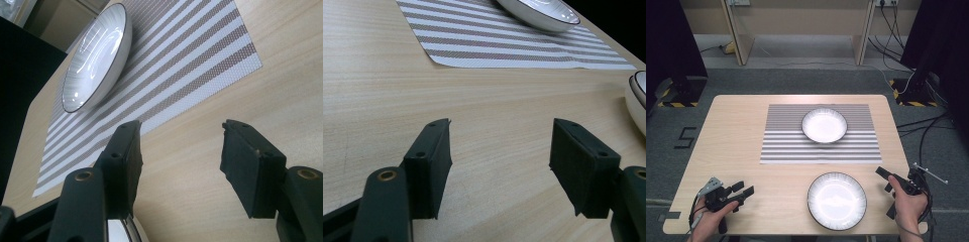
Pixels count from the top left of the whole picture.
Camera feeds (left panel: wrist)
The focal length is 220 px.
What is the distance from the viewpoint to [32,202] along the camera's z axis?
1.382ft

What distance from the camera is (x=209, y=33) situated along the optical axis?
0.212 meters

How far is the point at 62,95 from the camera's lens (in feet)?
1.244

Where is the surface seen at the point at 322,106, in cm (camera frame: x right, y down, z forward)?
(9.3, -0.8, 12.5)

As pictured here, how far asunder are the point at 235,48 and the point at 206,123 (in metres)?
0.067

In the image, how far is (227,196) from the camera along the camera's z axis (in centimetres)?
14.8

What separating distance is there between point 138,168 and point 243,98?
0.104 meters

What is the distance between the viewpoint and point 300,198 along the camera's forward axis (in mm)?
57

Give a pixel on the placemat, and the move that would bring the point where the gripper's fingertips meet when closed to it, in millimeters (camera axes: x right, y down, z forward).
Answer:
[191,56], offset (21, -72, 108)

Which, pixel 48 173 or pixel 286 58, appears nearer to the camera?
pixel 286 58

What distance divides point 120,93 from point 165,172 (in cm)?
14.6

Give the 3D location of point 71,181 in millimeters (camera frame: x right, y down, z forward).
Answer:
(-28, 19, 67)

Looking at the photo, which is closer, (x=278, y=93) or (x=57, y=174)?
(x=278, y=93)

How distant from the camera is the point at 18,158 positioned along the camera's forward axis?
60.9 centimetres

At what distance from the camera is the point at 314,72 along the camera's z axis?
0.439 feet

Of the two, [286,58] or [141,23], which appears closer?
[286,58]

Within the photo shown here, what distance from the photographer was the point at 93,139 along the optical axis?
1.042 feet

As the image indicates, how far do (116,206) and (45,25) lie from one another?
1.826 metres
